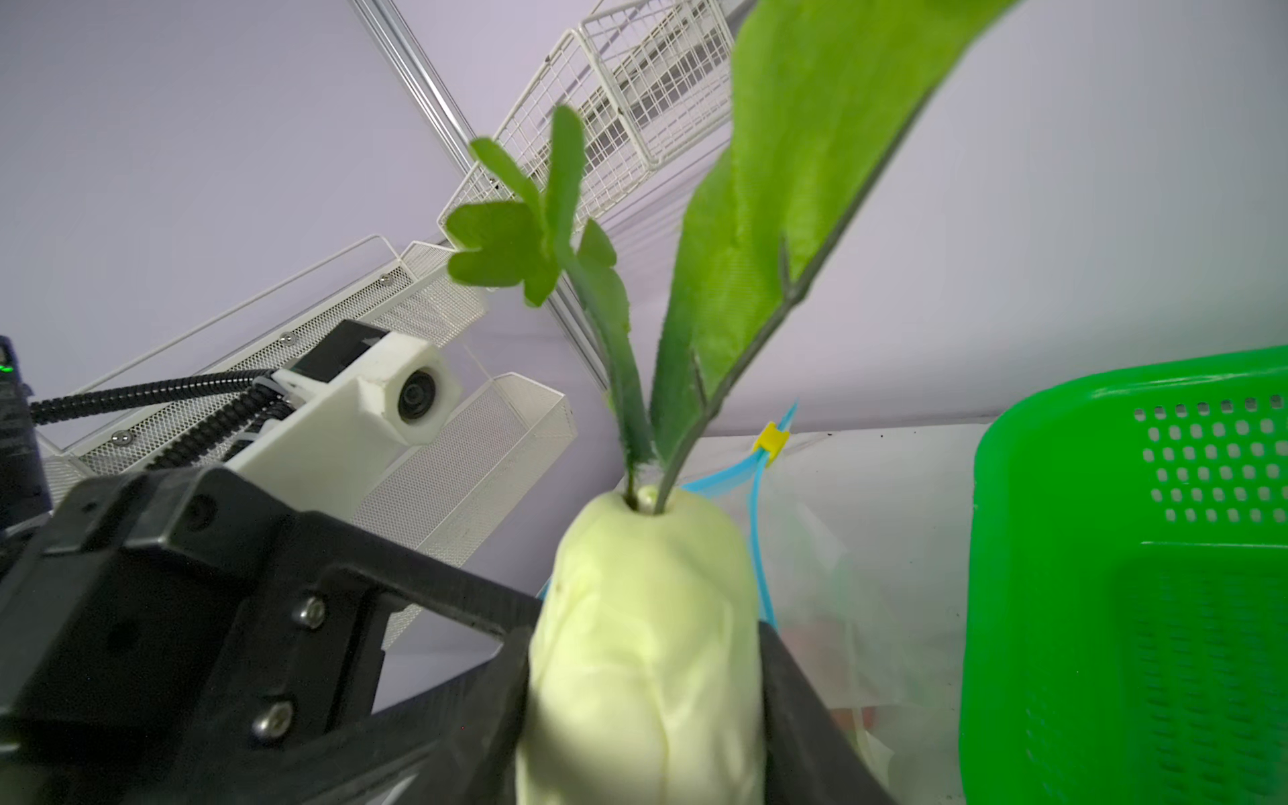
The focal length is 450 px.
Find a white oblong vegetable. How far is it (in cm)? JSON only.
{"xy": [646, 719], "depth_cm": 6.4}
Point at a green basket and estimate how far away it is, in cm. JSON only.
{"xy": [1124, 689], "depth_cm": 22.2}
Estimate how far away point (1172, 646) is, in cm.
22.6
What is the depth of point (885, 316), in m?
0.423
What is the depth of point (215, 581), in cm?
10.5
